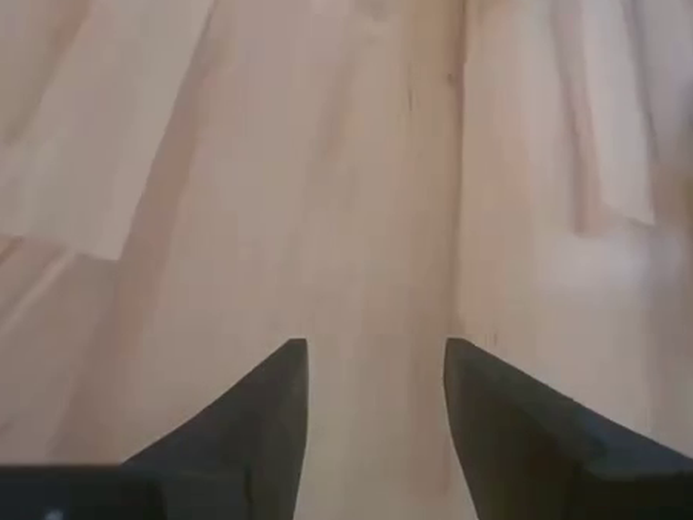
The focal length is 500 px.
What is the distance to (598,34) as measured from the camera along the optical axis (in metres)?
0.352

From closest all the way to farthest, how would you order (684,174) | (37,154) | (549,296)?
(37,154) < (549,296) < (684,174)

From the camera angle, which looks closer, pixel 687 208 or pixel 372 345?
pixel 372 345

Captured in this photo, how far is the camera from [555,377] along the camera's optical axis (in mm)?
228

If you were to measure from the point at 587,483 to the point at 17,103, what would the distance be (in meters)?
0.214

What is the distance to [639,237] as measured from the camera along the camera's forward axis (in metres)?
0.287

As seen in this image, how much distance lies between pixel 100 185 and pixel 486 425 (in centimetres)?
16.2

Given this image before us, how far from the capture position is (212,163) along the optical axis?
20.4 cm

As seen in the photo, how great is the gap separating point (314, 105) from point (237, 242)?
8.2cm

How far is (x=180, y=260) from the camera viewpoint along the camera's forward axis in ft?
0.603

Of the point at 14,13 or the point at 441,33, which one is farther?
the point at 441,33

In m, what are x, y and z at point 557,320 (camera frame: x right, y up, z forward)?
(0.101, -0.029, 0.240)

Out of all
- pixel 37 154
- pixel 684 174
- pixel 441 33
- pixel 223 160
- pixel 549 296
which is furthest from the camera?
pixel 684 174

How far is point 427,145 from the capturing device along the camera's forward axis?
0.827ft

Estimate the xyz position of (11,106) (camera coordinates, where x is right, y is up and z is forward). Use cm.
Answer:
(-12.5, 5.7, 18.2)

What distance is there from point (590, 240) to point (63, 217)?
0.252 metres

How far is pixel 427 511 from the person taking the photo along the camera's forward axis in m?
0.183

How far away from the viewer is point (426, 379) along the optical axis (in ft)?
0.666

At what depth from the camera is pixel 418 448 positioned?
0.191 meters

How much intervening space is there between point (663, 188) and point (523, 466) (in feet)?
0.999

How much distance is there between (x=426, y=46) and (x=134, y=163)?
17.5 cm

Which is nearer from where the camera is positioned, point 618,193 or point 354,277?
point 354,277

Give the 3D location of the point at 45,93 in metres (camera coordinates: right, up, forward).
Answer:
(-0.116, 0.064, 0.189)
